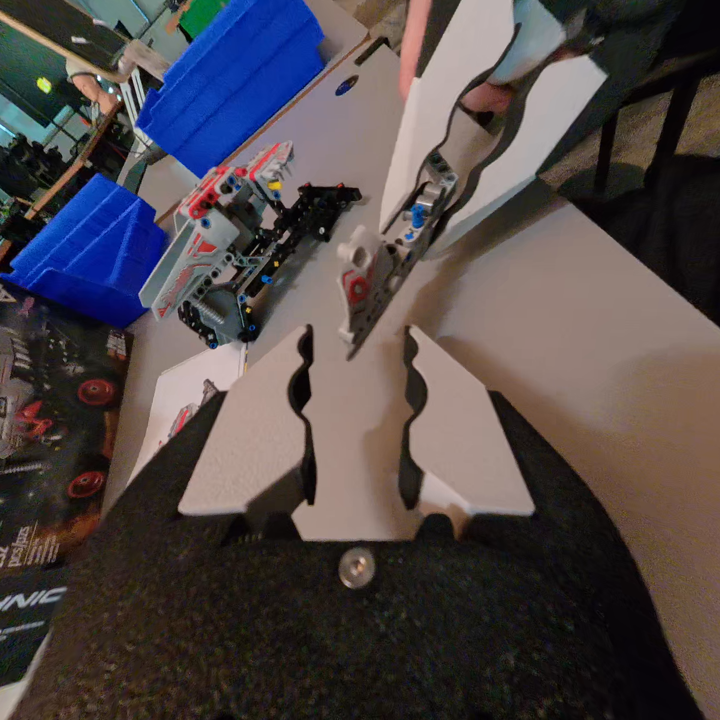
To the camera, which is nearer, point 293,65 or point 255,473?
point 255,473

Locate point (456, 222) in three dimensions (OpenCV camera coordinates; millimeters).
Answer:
(49, -69, 152)

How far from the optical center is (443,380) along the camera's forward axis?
0.10 metres

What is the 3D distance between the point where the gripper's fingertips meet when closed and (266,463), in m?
0.09

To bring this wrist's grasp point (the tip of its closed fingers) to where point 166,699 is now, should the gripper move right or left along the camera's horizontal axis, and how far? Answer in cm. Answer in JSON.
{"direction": "left", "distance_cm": 2.4}

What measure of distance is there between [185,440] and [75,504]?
0.29 m

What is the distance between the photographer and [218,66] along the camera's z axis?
0.41 meters

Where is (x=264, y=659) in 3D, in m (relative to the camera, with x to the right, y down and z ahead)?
(-0.013, 0.040, 0.041)

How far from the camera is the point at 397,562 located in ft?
0.17

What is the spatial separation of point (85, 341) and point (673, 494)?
1.593 ft

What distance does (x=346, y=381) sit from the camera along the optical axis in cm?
20.0

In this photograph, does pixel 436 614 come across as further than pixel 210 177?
No

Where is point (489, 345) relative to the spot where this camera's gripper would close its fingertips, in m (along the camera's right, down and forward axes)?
(0.070, 0.006, 0.011)

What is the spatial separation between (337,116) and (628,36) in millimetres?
326

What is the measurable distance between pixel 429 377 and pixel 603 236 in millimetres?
137

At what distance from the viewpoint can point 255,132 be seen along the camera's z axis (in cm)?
49.1

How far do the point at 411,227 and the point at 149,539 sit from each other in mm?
149

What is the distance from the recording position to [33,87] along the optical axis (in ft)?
11.39

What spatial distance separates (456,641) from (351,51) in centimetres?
62.1

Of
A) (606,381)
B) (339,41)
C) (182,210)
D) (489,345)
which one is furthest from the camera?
(339,41)

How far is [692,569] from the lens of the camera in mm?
100

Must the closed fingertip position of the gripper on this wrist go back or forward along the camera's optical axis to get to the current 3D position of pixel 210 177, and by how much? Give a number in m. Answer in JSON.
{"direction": "forward", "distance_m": 0.067}

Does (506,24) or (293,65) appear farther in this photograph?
(293,65)

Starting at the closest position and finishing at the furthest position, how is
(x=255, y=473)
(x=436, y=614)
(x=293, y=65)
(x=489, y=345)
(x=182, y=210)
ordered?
(x=436, y=614) < (x=255, y=473) < (x=489, y=345) < (x=182, y=210) < (x=293, y=65)

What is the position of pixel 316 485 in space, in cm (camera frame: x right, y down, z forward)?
(-2.6, 7.5, 17.9)

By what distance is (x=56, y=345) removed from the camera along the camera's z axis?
31.1 cm

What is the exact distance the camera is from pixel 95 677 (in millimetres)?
40
